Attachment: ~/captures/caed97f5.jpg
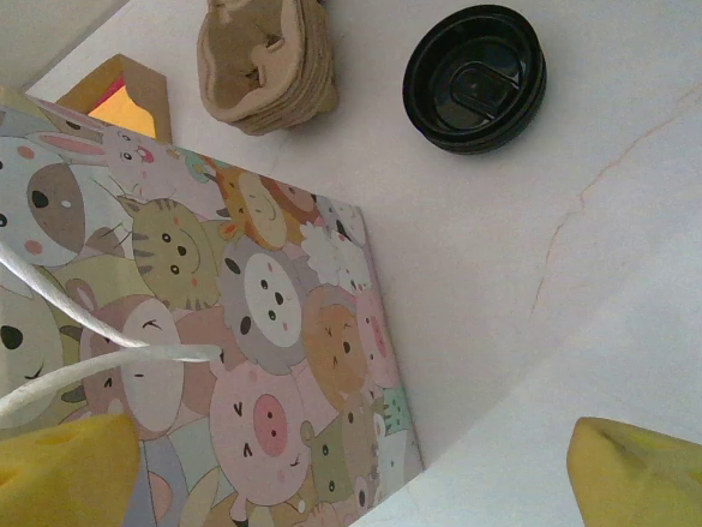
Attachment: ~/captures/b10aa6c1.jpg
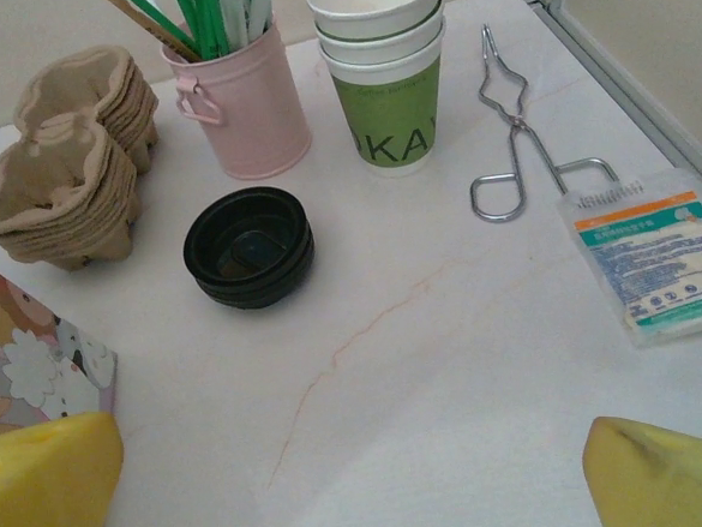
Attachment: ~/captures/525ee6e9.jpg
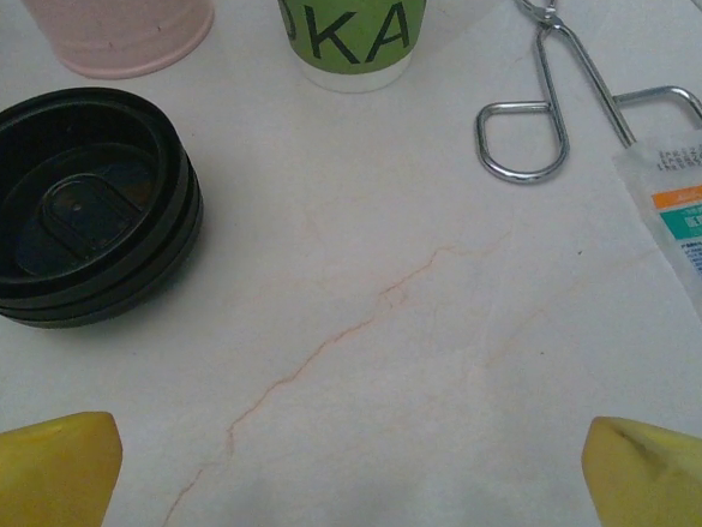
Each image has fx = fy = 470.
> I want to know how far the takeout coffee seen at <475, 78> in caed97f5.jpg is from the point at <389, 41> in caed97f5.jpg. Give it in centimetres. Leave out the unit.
10.5
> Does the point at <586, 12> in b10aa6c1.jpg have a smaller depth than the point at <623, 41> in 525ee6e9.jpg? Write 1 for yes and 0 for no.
0
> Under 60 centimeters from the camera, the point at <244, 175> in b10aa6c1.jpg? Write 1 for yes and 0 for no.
1
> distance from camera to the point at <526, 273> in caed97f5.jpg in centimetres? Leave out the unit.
31.1
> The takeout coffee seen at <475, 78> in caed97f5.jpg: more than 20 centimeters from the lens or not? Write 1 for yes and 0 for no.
1
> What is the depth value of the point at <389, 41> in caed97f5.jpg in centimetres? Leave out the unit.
38.8
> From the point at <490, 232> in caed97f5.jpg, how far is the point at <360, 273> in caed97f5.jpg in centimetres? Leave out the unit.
9.4
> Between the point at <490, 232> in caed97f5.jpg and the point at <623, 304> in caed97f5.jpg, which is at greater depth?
point at <490, 232> in caed97f5.jpg
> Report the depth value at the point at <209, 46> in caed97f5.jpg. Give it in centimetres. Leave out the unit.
38.4
